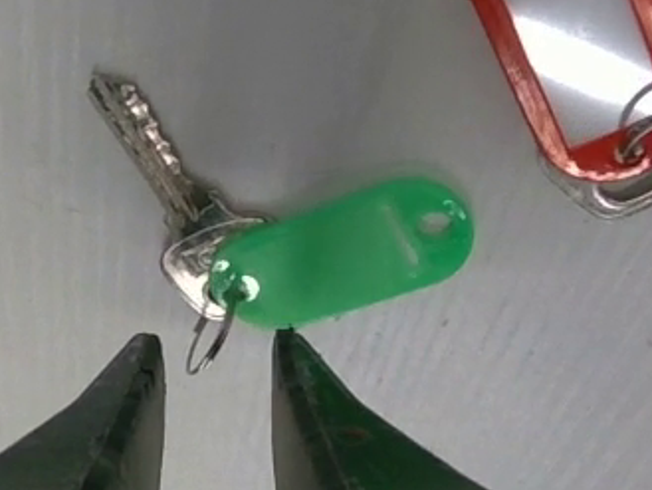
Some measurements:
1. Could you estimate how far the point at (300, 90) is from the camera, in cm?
13.7 centimeters.
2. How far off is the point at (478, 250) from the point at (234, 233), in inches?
1.7 inches.
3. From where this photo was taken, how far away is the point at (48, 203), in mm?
158 millimeters.
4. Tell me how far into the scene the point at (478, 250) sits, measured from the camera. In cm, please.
15.3 centimeters.
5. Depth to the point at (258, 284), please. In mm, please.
159 millimeters.
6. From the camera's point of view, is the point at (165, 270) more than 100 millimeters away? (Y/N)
Y.
